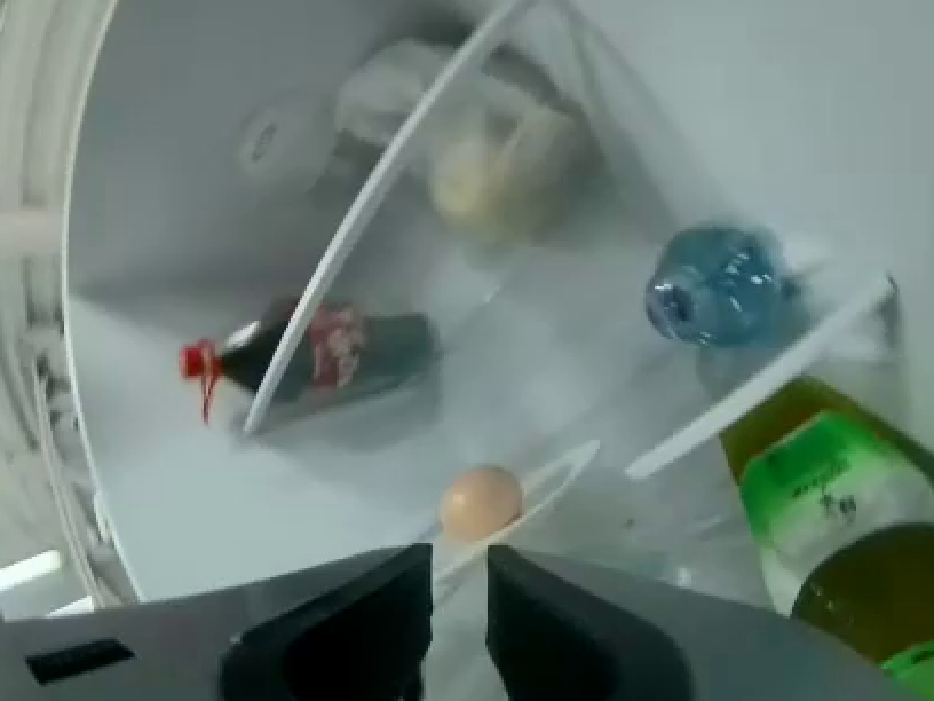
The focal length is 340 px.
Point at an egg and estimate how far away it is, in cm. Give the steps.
Position in the image: (481, 502)
Edge pixels: (440, 523), (518, 484)
Apparent span = √((518 − 440)² + (523 − 484)²) = 87 px
Physical span ≈ 5.7 cm
Distance from the camera = focal length × physical span / apparent span = 340 × 5.7 / 87 = 22.3 cm
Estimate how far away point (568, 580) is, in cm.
8.3
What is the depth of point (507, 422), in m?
0.47
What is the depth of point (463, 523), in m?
0.21
